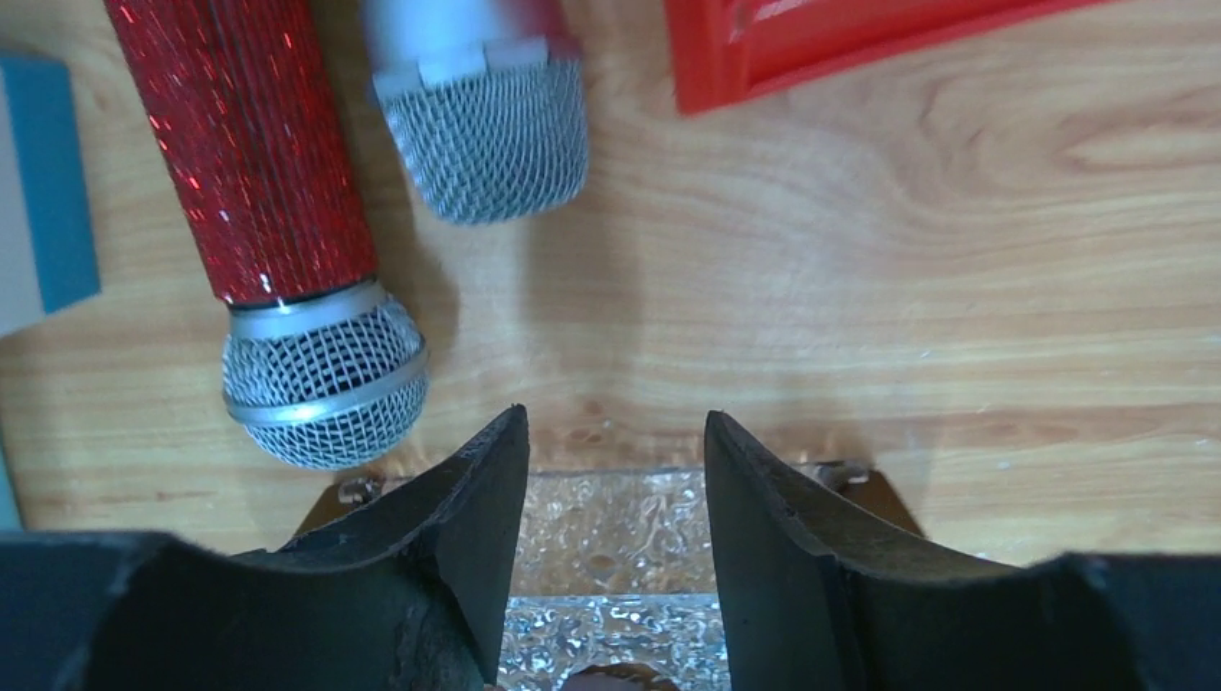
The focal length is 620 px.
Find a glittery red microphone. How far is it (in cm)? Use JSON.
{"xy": [324, 359], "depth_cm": 14.6}
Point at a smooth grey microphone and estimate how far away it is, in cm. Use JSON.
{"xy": [477, 58], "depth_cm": 12.0}
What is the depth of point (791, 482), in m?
0.100
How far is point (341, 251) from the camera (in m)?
0.147
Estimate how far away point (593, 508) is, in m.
0.211
